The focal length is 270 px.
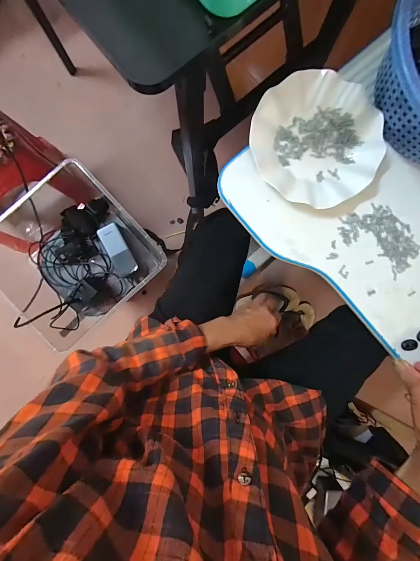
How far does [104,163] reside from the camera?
1103mm

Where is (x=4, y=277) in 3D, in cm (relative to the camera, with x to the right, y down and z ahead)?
(-52.1, -0.7, 67.4)

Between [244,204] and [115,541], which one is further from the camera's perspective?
[244,204]

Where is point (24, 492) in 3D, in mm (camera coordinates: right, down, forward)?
(-121, 138, 173)

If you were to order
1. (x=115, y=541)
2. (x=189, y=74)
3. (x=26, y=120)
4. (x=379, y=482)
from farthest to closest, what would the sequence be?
(x=26, y=120), (x=189, y=74), (x=379, y=482), (x=115, y=541)

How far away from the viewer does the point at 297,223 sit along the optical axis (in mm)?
395

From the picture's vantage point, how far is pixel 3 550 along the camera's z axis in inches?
5.30

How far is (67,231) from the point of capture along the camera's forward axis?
26.25 inches

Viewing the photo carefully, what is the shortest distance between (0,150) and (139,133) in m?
0.665

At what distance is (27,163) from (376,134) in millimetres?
754

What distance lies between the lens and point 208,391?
37.4 centimetres

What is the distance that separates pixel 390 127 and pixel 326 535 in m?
0.576

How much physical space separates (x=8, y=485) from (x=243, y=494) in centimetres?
18.0

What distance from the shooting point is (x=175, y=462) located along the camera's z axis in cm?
25.8

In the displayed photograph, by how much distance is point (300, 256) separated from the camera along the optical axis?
0.393 m

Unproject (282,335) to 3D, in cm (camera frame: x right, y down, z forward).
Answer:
(28.2, 21.3, 102.6)

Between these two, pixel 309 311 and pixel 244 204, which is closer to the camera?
pixel 244 204

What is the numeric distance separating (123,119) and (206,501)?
4.290ft

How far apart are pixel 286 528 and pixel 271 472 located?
0.161 feet

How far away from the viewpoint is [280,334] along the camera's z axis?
3.389 feet

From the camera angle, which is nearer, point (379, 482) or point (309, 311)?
point (379, 482)

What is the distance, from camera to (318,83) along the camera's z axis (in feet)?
1.237

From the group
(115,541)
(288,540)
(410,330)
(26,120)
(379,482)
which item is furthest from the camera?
(26,120)
